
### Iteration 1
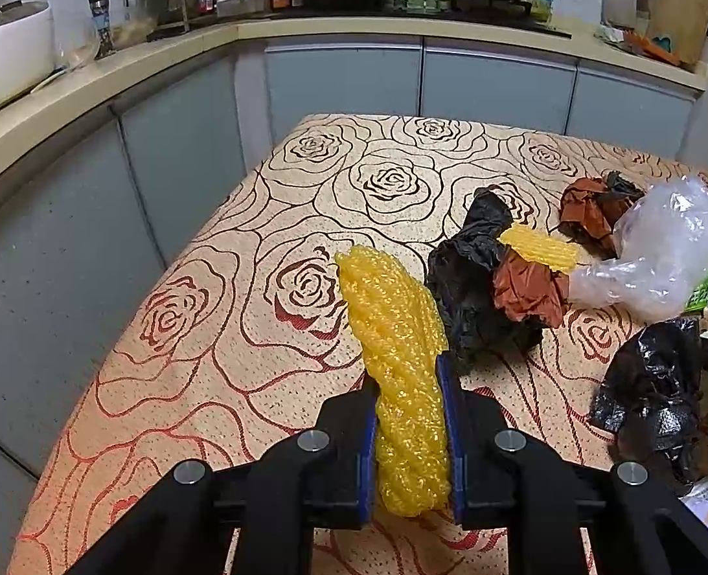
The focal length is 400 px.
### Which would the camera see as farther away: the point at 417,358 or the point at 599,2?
The point at 599,2, I'd say.

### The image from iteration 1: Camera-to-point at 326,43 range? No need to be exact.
The point at 326,43 sits about 0.76 m away.


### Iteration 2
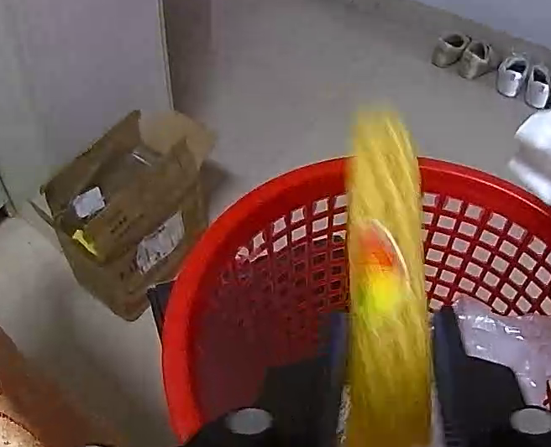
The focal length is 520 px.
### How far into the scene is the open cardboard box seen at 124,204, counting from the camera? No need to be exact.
Its depth is about 0.85 m.

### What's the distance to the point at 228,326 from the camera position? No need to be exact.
I'd say 0.22 m.

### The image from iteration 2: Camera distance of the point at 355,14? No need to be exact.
About 1.78 m.

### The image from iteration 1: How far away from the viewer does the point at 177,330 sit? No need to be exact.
That's 0.22 m.

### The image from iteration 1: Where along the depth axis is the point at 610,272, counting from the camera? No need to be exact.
Its depth is about 0.19 m.

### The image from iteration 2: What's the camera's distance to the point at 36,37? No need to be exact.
That's 0.68 m.

